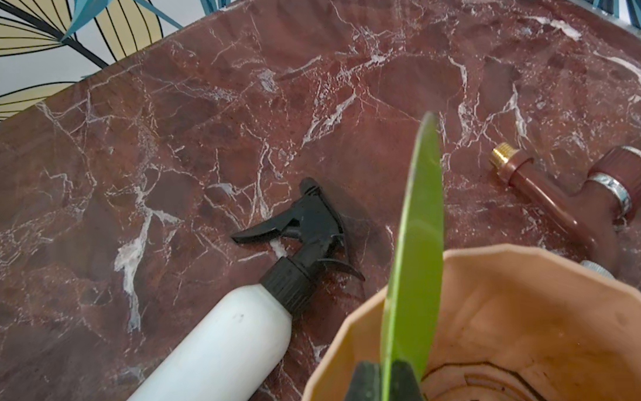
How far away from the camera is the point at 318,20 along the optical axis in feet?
1.373

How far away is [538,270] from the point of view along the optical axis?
5.44 inches

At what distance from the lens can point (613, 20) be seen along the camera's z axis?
34.1 centimetres

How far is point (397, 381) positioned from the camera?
0.086 m

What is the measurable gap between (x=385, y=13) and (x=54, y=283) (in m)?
0.363

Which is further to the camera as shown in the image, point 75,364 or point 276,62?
point 276,62

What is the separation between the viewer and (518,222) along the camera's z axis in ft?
0.868

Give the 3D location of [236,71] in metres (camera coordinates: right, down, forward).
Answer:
(-0.082, -0.123, 0.404)

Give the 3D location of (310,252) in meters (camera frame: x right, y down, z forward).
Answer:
(-0.004, 0.029, 0.258)

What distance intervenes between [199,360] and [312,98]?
22.1 centimetres

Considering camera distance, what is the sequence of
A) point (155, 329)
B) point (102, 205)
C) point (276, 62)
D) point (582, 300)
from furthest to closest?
point (276, 62)
point (102, 205)
point (155, 329)
point (582, 300)

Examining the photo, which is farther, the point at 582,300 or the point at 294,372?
the point at 294,372

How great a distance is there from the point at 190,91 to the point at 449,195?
0.881ft

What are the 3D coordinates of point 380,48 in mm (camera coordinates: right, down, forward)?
(60, -142, 377)

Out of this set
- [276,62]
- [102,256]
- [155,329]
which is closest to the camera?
[155,329]

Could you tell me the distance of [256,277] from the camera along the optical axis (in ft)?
0.962

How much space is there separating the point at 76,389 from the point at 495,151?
0.312 metres

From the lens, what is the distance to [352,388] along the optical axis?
87 mm

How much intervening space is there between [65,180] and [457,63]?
361 mm

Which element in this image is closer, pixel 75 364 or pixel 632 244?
pixel 632 244

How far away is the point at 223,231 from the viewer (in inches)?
12.51

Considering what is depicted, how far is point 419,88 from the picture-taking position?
1.122 feet

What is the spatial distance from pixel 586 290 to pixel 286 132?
0.874ft
